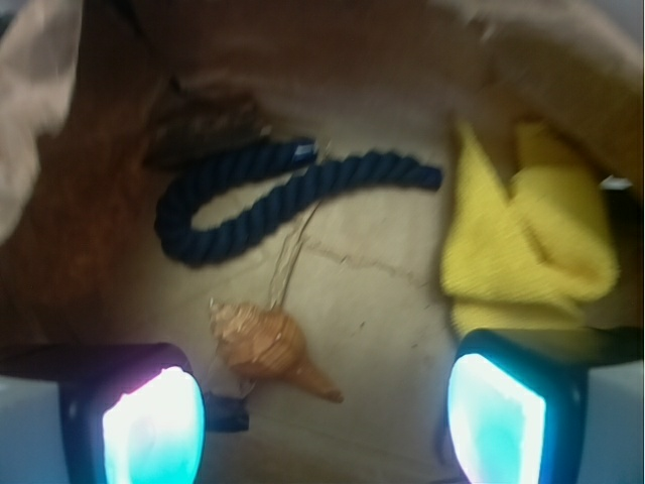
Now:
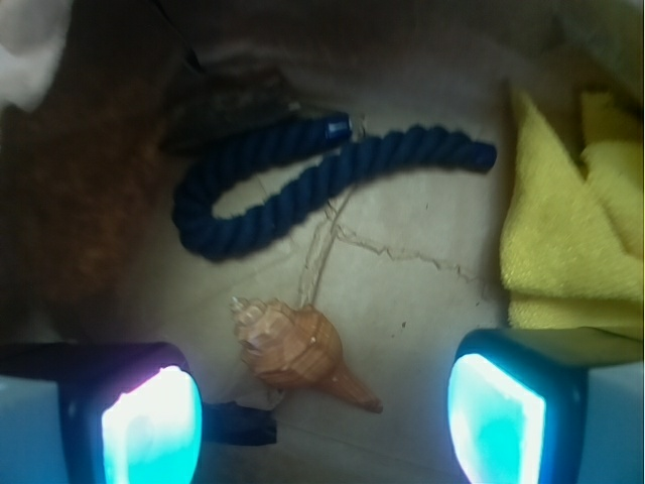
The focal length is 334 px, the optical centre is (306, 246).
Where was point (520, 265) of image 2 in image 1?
[457, 273]
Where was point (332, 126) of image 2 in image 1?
[299, 148]
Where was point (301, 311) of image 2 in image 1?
[271, 311]
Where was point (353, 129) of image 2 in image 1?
[318, 152]
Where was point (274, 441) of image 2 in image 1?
[246, 428]
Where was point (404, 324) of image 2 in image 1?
[363, 324]
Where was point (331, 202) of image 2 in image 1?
[298, 215]
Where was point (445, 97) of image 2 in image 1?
[400, 124]
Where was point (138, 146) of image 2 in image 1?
[124, 162]
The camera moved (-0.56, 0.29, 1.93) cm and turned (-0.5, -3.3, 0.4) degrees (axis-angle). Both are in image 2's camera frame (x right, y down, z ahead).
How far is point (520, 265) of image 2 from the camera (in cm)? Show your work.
In image 1: (457, 273)
Lens distortion: too large to triangulate
Depth ~ 12.0 cm
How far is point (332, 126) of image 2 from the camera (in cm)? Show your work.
In image 1: (299, 148)
Lens distortion: small
With the camera's turn undone = (299, 148) rotated by (0.5, 3.3, -0.4) degrees = (318, 145)
Parallax in y = 145 - 126 = 19 px
Pixels from centre = 145 - 246 = -101 px
Depth = (focal length * move down - pixels from centre * move ahead) / parallax = (334 * 0.29 - (-101) * 1.93) / 19 = (96.86 - (-194.93)) / 19 = 291.79 / 19 = 15.4 cm
